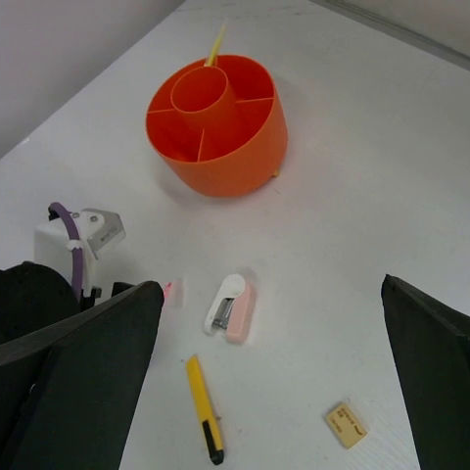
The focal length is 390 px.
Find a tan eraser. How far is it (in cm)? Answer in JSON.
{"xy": [343, 421], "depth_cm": 34.0}
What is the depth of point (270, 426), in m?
0.36
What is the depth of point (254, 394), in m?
0.38
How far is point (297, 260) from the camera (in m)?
0.42
